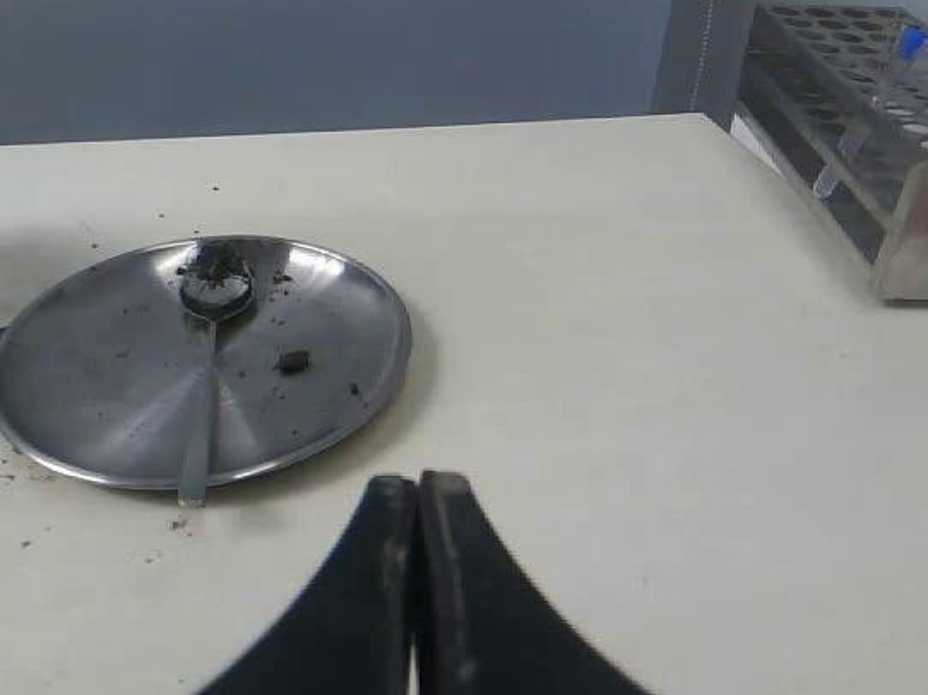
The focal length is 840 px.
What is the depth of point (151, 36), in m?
0.84
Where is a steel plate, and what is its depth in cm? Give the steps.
Location: (64, 380)
Edge pixels: (10, 441), (387, 283)
Size in the image = sqrt((387 - 10)^2 + (441 - 283)^2) = 409 px
Real size ≈ 19.9 cm
Distance from the camera = focal length * real size / size in the image = 840 * 19.9 / 409 = 40.9 cm
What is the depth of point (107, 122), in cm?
88.1
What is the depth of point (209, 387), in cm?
41.2
